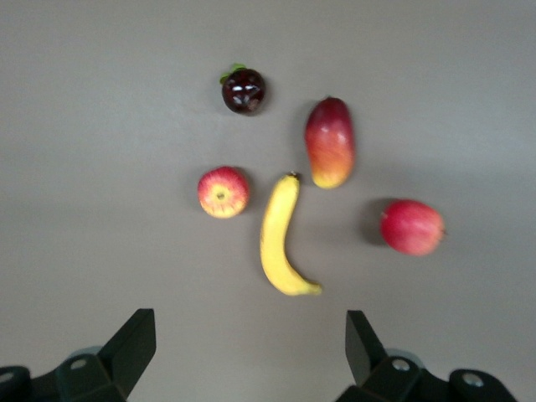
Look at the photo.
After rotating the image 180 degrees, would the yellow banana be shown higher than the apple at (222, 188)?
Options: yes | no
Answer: yes
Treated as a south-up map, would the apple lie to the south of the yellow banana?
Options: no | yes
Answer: yes
